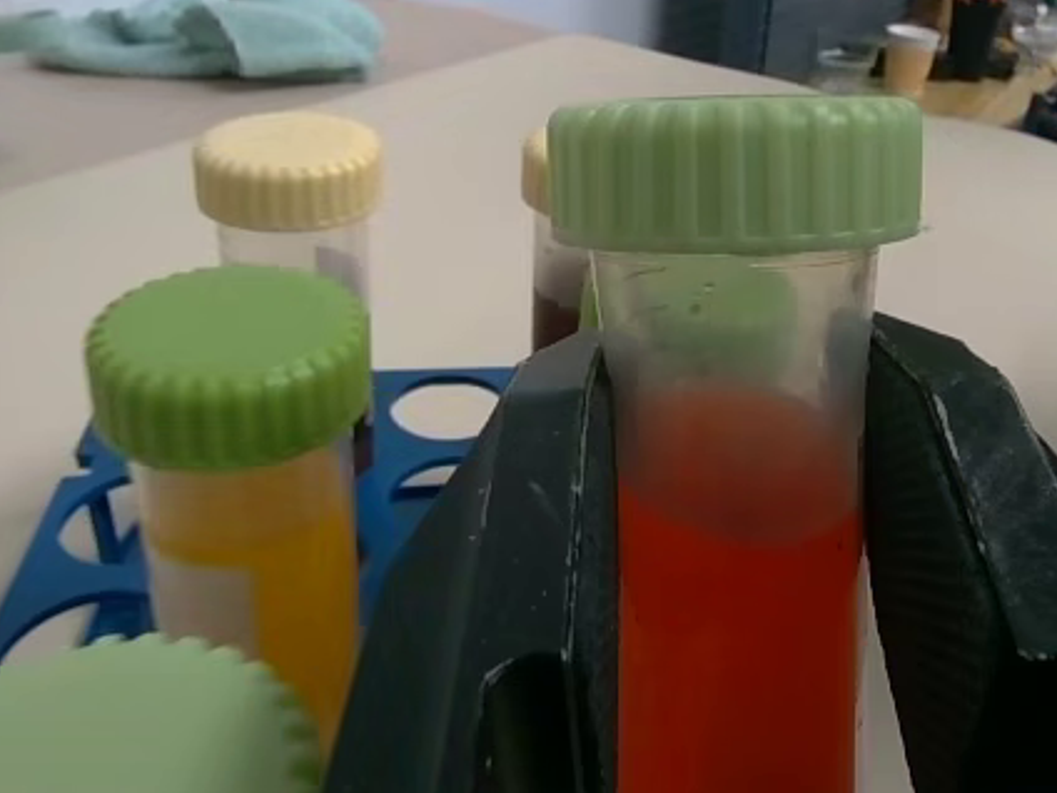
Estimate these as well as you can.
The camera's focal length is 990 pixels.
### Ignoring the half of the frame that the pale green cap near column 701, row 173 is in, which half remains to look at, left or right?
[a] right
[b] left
b

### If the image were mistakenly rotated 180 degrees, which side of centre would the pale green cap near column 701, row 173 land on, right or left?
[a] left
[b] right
a

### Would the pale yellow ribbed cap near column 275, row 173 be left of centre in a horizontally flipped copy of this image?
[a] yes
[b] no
b

